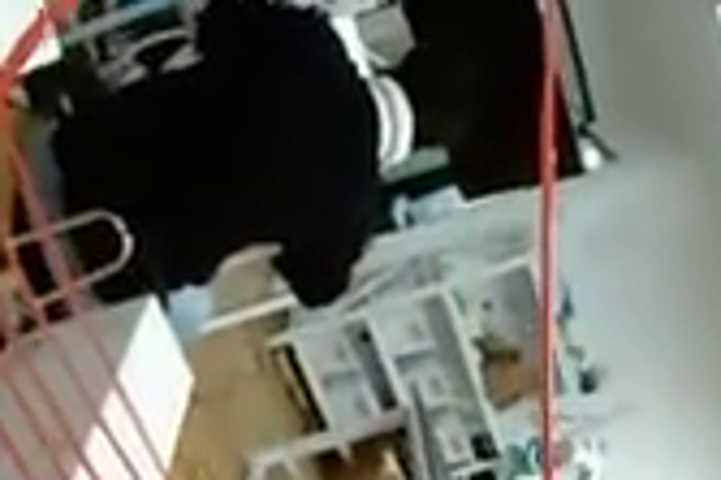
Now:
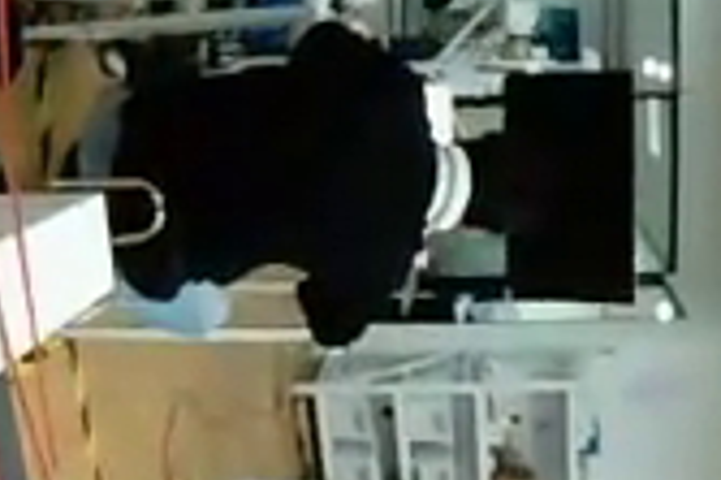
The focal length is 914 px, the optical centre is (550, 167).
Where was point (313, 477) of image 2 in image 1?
[315, 425]
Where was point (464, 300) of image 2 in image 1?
[399, 204]
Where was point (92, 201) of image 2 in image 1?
[151, 305]
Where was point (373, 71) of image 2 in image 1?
[290, 34]
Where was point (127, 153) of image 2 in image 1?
[74, 189]
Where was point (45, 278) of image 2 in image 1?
[149, 412]
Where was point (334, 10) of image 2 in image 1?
out of view
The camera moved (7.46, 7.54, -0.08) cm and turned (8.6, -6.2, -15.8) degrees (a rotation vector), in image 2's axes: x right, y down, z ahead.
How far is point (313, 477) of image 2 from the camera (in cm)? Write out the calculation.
Same point in image 1: (315, 425)
Lens distortion: too large to triangulate
Depth ≈ 474.7 cm
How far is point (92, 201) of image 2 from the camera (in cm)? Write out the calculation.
Same point in image 1: (151, 305)
Lens distortion: too large to triangulate
Depth ≈ 50.4 cm
